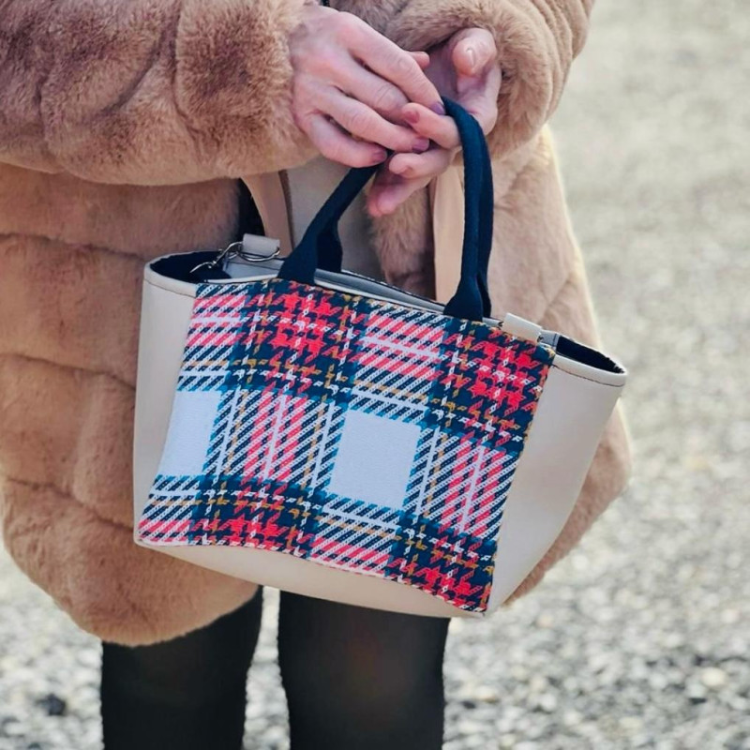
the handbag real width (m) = 0.299
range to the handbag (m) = 1.142
